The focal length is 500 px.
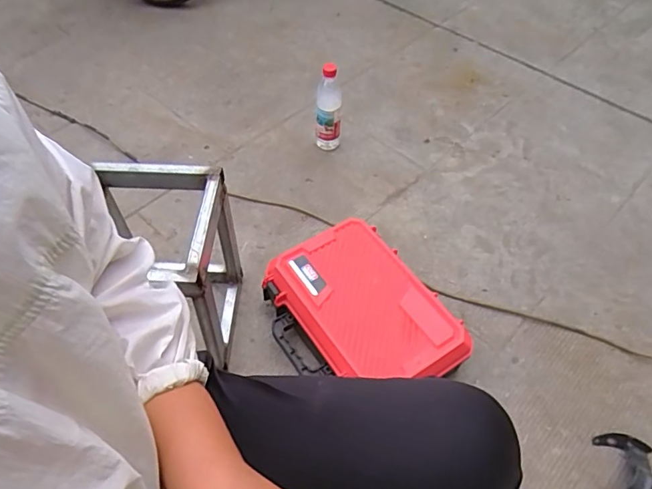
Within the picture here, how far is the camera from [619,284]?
1114 millimetres

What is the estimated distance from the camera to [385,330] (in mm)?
915

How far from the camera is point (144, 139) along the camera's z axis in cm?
136.6

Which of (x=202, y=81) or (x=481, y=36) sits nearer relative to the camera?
(x=202, y=81)

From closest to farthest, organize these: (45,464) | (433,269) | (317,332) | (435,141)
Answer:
1. (45,464)
2. (317,332)
3. (433,269)
4. (435,141)

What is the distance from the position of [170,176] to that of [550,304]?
829 mm

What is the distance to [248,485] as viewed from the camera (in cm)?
25.8

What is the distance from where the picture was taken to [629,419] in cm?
92.5

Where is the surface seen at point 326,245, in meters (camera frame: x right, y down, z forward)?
(0.000, 0.002, 1.009)

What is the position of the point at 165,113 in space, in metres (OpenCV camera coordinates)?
(-0.476, -0.387, 1.461)

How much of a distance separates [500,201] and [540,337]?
1.307 feet

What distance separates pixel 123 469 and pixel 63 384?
0.161ft

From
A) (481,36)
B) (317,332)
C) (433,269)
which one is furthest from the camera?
(481,36)

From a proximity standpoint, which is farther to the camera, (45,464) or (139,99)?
(139,99)

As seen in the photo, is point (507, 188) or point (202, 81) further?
point (202, 81)

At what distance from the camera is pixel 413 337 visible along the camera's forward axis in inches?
35.75

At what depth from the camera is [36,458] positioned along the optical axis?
0.656ft

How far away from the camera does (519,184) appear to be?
1.327 m

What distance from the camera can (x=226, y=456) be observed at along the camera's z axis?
0.887 ft

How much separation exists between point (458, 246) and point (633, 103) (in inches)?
36.08

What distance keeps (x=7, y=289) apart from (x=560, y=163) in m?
1.451

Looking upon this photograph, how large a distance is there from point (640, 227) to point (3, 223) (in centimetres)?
137.2

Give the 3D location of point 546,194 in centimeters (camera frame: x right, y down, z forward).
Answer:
(57.9, -13.1, 131.5)
